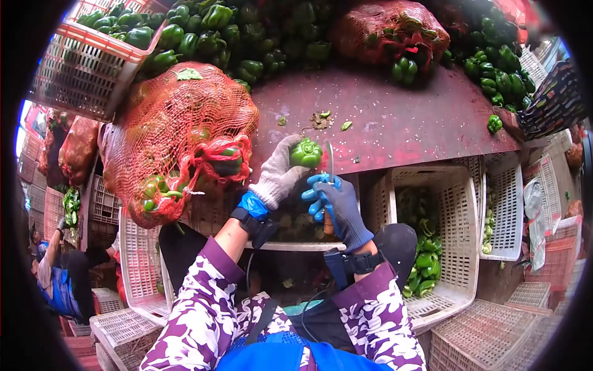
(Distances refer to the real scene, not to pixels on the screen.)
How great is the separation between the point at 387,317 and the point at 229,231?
0.32m

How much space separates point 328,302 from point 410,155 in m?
0.41

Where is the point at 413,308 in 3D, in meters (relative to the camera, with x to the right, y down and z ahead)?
(0.382, 0.452, 0.482)

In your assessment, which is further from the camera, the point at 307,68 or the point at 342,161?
the point at 307,68

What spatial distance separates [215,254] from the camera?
28.3 cm

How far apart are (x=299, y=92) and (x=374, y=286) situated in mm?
524

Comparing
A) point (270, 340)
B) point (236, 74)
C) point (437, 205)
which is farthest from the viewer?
point (437, 205)

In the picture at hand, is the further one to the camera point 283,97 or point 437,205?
point 437,205

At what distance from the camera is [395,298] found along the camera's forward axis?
0.25 meters

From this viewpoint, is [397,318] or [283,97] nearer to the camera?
[397,318]

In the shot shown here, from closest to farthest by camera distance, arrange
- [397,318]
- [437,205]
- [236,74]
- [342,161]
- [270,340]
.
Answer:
[397,318] < [270,340] < [342,161] < [236,74] < [437,205]

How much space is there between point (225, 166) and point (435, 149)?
54.0 cm

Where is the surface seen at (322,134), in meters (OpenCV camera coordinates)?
(0.040, -0.120, 0.479)

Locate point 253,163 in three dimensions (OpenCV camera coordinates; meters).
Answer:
(-0.135, -0.046, 0.475)

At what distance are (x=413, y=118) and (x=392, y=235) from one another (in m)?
0.36

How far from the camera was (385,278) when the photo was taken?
0.26m

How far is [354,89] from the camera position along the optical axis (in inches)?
20.22

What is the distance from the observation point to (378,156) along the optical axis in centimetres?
44.1

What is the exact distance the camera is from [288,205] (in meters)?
0.65

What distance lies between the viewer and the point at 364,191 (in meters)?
0.75

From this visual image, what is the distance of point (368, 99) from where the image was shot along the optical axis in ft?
1.64

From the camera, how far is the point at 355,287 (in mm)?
282

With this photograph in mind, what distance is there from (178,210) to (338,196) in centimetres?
30.0
